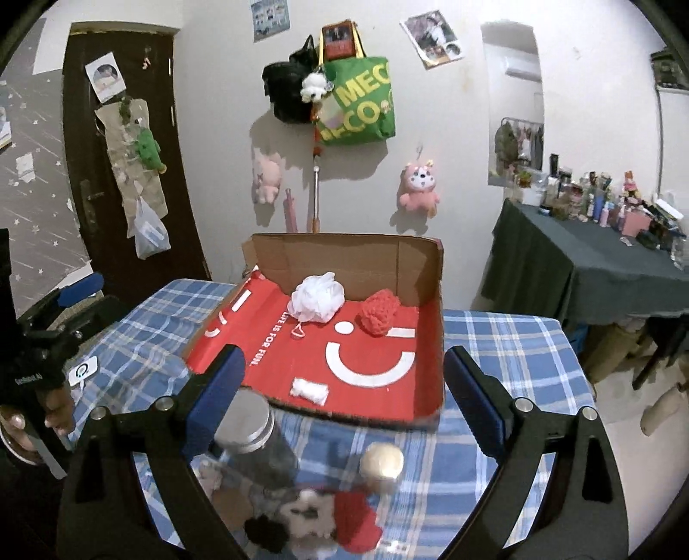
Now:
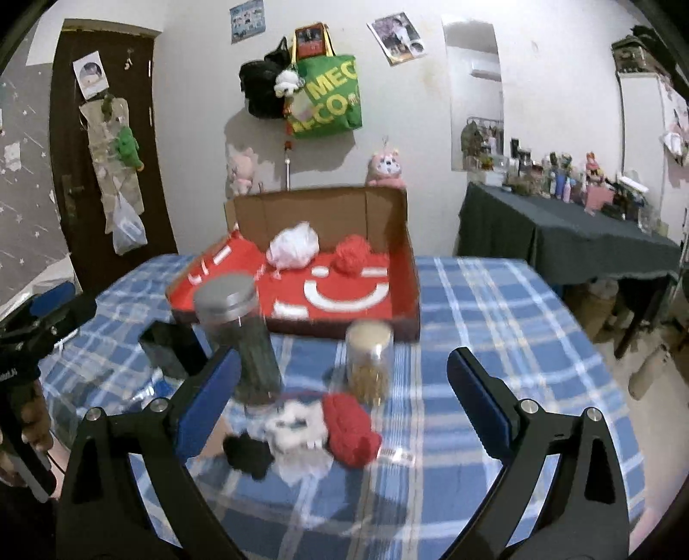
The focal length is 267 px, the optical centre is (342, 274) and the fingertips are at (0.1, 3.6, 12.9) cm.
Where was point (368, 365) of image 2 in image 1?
[379, 483]
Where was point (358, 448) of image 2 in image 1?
[361, 540]
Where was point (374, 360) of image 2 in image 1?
[384, 480]
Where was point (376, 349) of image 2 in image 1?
[387, 472]
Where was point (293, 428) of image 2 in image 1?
[306, 516]
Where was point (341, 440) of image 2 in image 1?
[347, 537]
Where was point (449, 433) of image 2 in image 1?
[443, 528]
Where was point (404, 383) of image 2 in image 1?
[413, 478]
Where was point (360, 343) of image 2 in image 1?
[374, 465]
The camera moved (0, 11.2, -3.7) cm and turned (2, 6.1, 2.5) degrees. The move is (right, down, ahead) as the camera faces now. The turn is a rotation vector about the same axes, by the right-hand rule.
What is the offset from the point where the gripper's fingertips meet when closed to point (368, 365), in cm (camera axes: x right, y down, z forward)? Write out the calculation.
In image 1: (379, 483)
Lens distortion: too large to triangulate
Depth: about 21.0 cm
Right of the camera: about 2.2 cm
Down from the camera: about 7.5 cm
From the fingertips = (right, down, depth) - fingertips = (2.2, 7.5, 21.0) - (0.1, 3.6, 12.9) = (2.1, 3.9, 8.1) cm
If I closed now, would that point be between the fingertips? no
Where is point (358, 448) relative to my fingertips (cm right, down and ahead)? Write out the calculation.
In image 1: (361, 540)
Lens distortion: too large to triangulate
Depth: about 17.1 cm
Right of the camera: about 1.3 cm
Down from the camera: about 13.2 cm
From the fingertips = (right, down, depth) - fingertips = (1.3, 13.2, 17.1) - (0.1, 3.6, 12.9) = (1.2, 9.6, 4.2) cm
If I closed now, would that point be between the fingertips? no
